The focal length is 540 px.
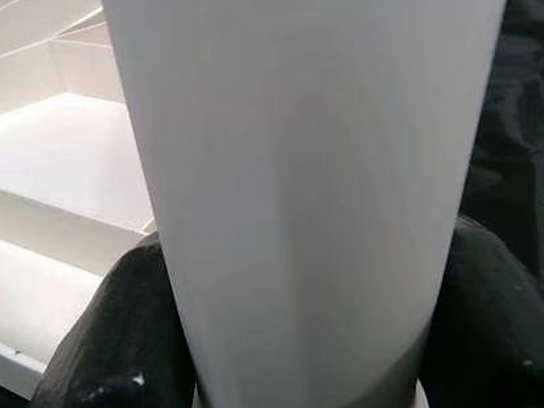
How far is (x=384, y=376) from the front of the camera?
66mm

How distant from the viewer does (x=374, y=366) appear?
0.063m

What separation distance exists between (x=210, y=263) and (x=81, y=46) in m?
0.269

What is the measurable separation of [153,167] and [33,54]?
28.3 cm

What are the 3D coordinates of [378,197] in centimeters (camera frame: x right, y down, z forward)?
(1.0, -0.1, 5.3)

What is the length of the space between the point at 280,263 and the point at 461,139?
0.073 feet

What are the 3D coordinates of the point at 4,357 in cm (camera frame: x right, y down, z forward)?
(-7.0, 4.0, 13.9)

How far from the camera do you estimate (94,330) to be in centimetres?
6.0

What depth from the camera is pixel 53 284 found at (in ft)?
0.613

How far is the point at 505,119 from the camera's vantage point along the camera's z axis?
26.2 cm

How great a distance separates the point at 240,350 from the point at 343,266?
1.6 cm

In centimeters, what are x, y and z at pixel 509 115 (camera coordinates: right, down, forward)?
(11.6, -4.4, 26.4)

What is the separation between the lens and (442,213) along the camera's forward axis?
0.057 metres

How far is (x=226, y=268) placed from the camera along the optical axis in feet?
0.184

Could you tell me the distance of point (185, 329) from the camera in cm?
6.5

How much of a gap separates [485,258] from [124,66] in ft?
0.155

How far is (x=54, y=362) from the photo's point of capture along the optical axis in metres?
0.060
